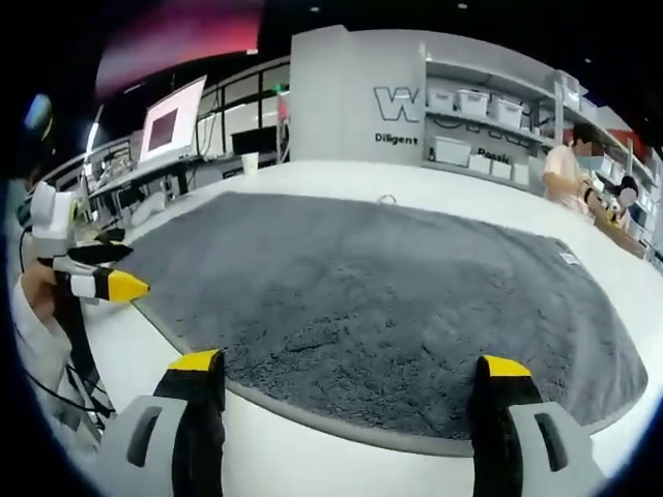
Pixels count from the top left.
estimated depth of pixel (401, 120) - 2.22 m
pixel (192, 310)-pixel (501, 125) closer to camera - pixel (192, 310)
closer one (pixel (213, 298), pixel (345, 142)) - pixel (213, 298)
